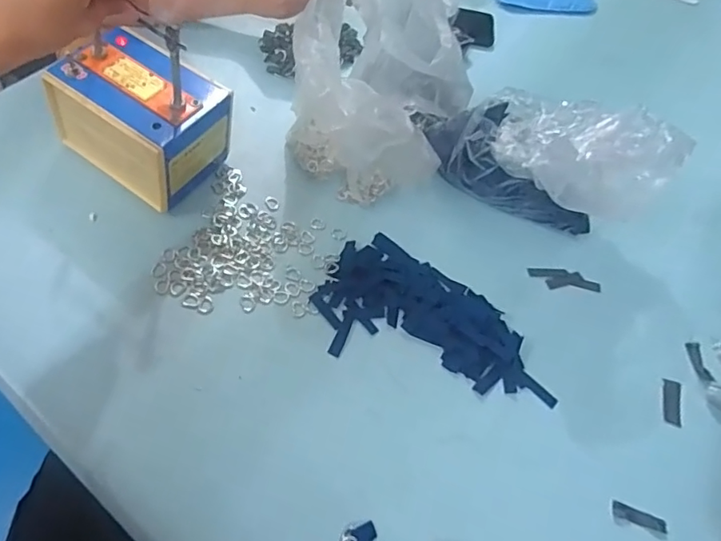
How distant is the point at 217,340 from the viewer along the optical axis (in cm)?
55.2

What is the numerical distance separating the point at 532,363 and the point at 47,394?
0.499m

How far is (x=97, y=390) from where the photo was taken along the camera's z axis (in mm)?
492

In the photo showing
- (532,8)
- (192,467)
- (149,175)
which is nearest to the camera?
(192,467)

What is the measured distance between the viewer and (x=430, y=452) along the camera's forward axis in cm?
56.3

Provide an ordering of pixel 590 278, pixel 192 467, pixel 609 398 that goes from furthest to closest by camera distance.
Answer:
1. pixel 590 278
2. pixel 609 398
3. pixel 192 467

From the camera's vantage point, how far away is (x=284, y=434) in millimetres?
528

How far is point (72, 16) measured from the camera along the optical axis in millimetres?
385

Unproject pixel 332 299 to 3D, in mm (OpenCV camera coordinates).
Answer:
(-36, 31, 610)

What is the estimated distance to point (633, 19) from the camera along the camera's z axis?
1070 millimetres

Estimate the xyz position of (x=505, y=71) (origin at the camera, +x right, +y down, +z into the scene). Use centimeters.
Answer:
(22.7, -32.6, 90.5)

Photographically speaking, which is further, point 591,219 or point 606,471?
point 591,219

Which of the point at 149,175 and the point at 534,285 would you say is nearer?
the point at 149,175

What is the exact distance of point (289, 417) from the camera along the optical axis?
1.759 feet

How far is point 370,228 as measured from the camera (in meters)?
0.677

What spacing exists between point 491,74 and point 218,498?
74.1 centimetres

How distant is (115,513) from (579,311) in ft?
1.771

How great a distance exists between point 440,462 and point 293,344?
0.180 m

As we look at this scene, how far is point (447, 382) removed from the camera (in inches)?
23.60

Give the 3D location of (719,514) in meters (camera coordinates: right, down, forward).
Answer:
(0.327, 0.225, 0.601)

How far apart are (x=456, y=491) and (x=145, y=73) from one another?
538mm

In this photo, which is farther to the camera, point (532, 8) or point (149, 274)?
point (532, 8)

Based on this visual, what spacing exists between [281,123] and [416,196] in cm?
20.9
